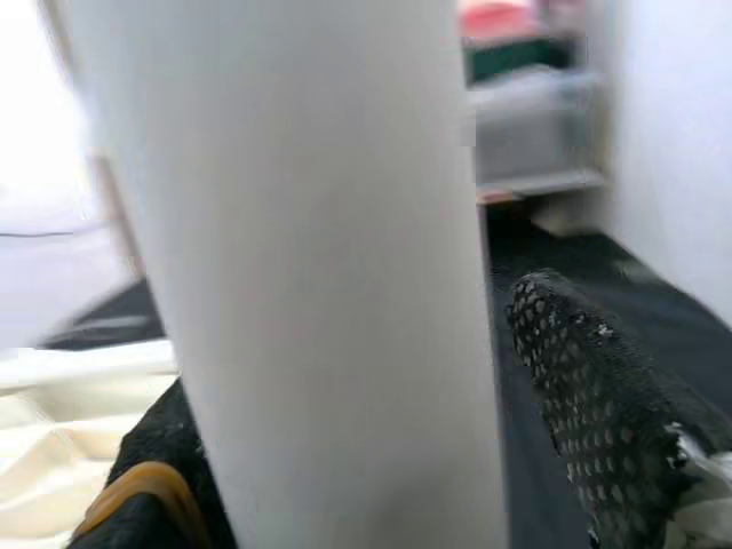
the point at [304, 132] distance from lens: 0.050 m.
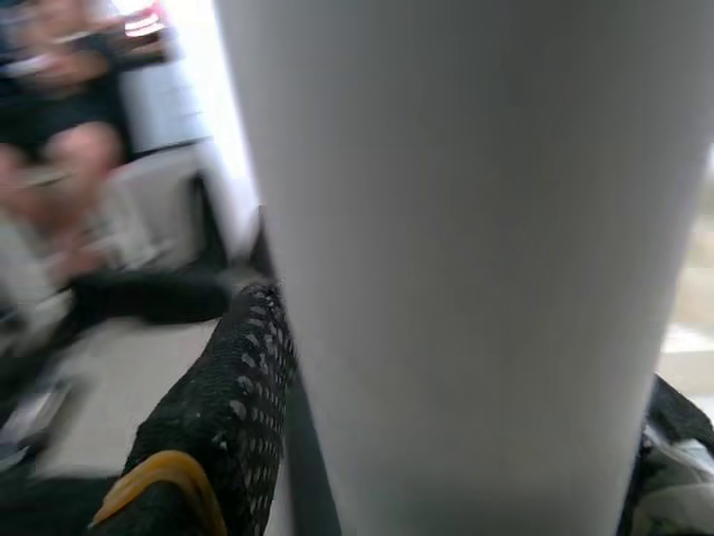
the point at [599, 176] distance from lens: 0.045 m.
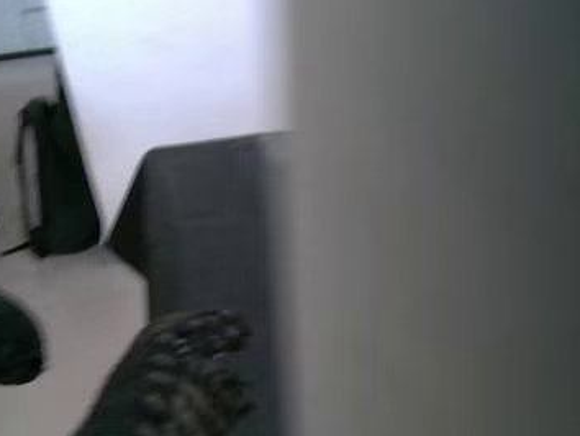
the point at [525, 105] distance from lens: 0.130 m.
